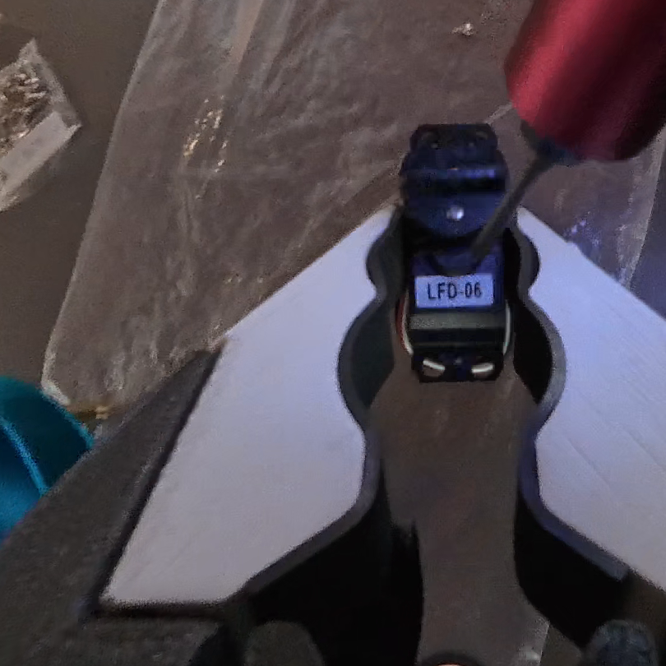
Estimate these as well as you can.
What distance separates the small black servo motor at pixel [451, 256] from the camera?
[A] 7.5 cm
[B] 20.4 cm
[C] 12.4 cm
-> [C]
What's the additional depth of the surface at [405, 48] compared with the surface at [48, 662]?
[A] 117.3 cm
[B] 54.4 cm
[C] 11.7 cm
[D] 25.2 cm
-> [C]
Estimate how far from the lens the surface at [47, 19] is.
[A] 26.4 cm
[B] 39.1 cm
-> [A]
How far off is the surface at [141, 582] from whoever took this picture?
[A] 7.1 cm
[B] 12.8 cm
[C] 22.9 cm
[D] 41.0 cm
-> [A]
